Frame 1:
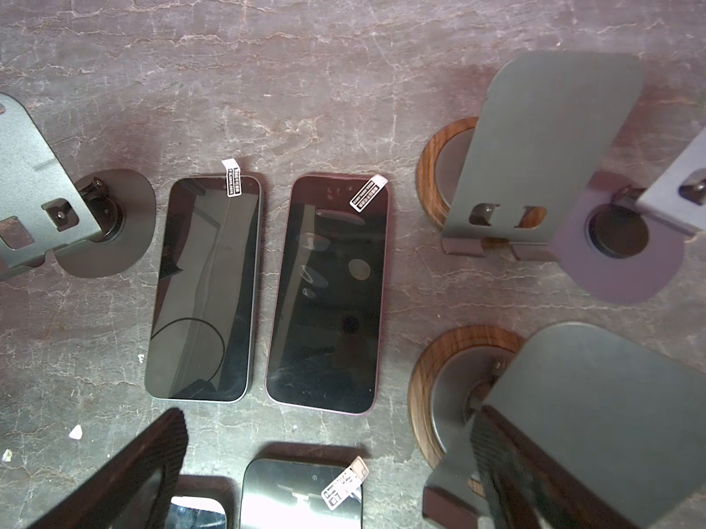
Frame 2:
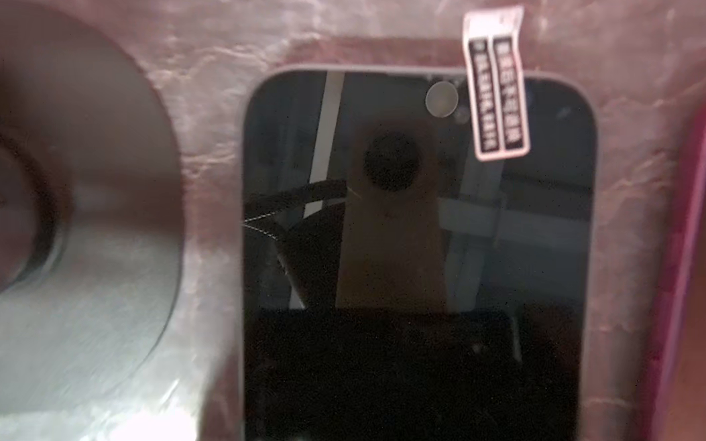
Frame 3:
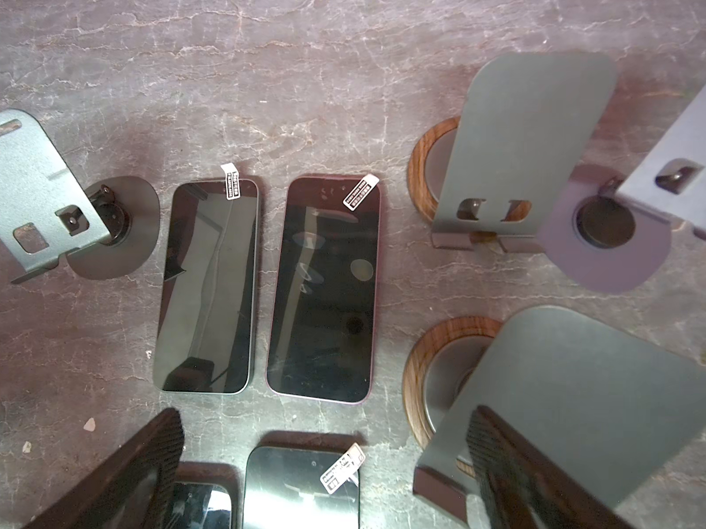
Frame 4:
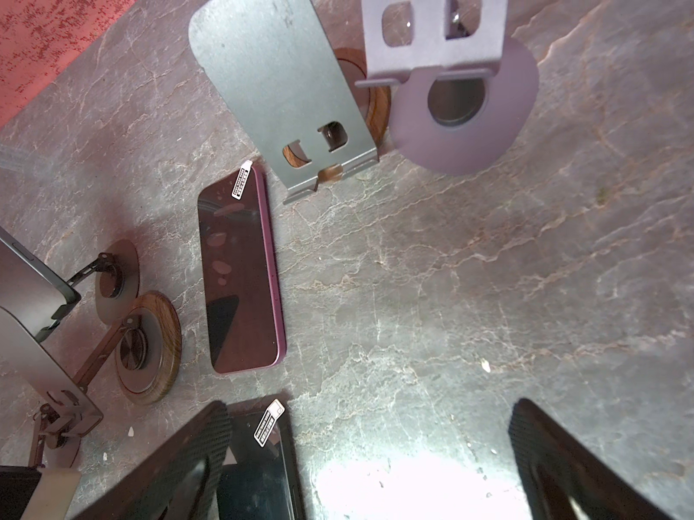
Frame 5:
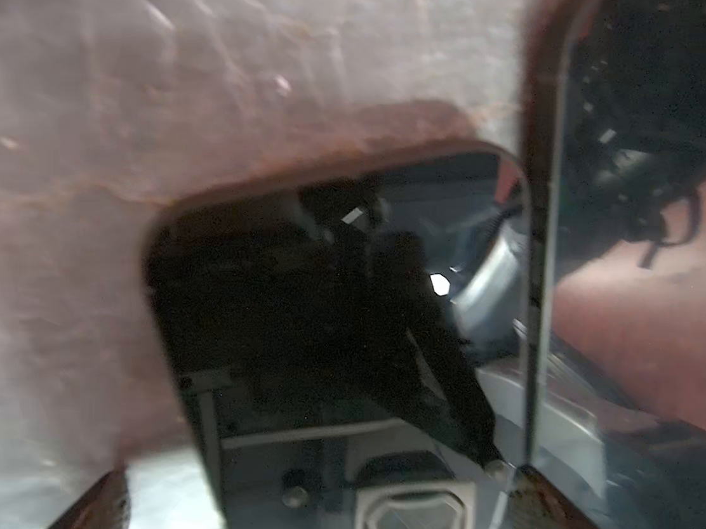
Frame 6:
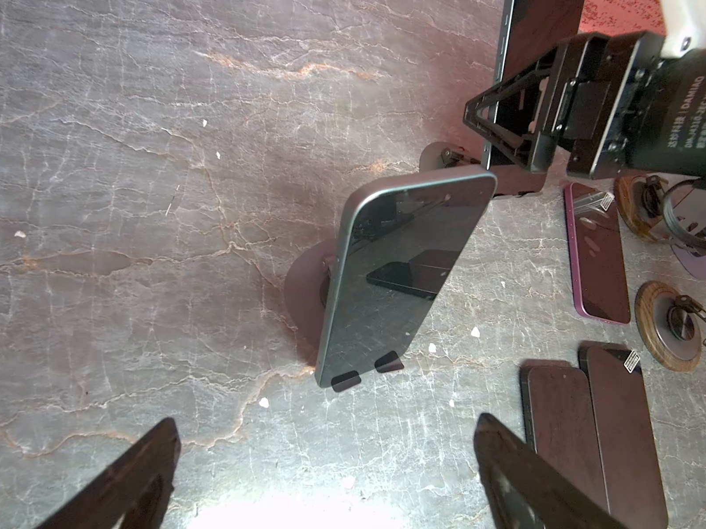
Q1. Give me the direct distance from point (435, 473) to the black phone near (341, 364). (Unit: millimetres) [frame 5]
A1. ~38 mm

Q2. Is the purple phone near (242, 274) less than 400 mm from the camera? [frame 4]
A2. Yes

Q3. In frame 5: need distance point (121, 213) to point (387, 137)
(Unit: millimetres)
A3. ~51 mm

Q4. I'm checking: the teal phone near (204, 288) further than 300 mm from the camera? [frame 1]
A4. No

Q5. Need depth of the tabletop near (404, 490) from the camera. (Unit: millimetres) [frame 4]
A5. ~168 mm

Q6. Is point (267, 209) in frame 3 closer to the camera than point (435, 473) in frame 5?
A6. No

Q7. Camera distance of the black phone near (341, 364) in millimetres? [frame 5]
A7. ~87 mm

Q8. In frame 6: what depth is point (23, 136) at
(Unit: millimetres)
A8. ~186 mm

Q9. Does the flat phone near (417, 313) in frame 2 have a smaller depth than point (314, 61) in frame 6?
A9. Yes

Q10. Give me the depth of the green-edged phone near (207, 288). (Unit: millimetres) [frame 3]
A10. ~209 mm

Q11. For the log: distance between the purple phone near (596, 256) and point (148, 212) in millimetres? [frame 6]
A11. ~440 mm

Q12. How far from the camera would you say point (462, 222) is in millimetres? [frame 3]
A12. ~199 mm

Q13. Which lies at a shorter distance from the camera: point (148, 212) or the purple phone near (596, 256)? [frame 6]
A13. Point (148, 212)

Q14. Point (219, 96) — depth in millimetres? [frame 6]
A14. ~246 mm

